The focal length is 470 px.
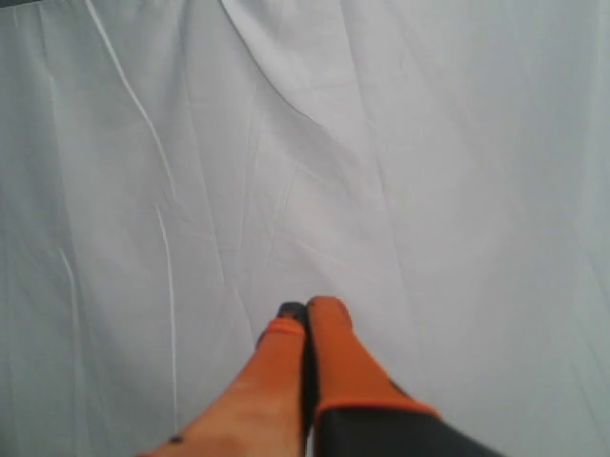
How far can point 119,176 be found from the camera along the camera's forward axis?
61.1cm

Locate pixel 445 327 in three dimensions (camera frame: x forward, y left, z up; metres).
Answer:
(0.568, -0.171, -0.150)

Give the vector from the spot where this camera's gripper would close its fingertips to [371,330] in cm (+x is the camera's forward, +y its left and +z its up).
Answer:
(45.4, -8.1, -12.1)

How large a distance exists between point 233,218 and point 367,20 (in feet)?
0.976

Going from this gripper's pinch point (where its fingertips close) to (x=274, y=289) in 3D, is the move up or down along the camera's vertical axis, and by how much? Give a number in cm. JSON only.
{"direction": "down", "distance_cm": 7.4}

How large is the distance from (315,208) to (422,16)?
0.890ft

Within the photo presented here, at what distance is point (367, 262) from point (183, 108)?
304 millimetres

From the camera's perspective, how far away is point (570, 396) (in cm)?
55.3

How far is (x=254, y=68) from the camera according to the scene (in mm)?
593

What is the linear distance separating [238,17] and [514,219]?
16.46 inches

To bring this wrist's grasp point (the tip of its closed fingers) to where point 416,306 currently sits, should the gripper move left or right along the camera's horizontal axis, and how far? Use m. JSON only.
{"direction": "right", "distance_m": 0.136}

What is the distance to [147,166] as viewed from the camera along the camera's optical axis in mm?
608

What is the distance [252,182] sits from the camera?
0.594 m

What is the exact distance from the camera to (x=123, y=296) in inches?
23.71

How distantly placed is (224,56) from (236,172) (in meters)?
0.147

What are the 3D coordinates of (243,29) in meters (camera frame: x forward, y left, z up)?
(0.589, 0.075, 0.218)

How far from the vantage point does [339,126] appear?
58.6cm

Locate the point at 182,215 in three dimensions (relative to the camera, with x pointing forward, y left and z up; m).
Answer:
(0.600, 0.155, -0.015)

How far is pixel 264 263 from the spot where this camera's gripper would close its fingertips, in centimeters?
47.2

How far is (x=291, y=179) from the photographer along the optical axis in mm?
592

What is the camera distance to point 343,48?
0.587 m

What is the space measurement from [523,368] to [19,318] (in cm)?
63.1
